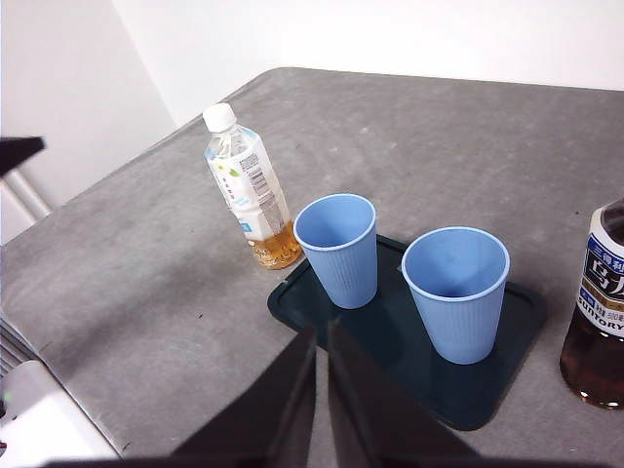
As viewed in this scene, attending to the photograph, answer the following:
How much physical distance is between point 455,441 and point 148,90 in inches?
60.38

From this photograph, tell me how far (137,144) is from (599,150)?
1.31 m

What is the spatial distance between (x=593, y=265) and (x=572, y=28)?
52.2 centimetres

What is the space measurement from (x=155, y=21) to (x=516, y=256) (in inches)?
46.07

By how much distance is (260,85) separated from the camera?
102.7cm

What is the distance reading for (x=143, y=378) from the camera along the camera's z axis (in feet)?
1.59

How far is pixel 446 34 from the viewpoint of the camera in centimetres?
76.4

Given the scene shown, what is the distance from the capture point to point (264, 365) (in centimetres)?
46.0

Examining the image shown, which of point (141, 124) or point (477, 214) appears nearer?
point (477, 214)

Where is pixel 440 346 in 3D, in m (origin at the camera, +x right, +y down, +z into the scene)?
(0.108, 0.103, 0.397)

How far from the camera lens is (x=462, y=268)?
1.323ft

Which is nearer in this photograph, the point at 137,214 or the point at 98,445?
the point at 98,445

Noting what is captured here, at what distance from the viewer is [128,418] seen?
454 millimetres

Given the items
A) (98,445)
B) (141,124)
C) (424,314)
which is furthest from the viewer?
(141,124)

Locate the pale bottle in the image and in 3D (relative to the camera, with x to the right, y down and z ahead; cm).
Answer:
(251, 190), at (-7.3, -4.5, 46.8)

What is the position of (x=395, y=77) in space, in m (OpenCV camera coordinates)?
(0.150, -0.308, 0.876)

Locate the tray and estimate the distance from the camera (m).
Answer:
[497,389], 0.378 m

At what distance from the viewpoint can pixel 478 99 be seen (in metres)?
0.73

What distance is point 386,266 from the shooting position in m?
0.51
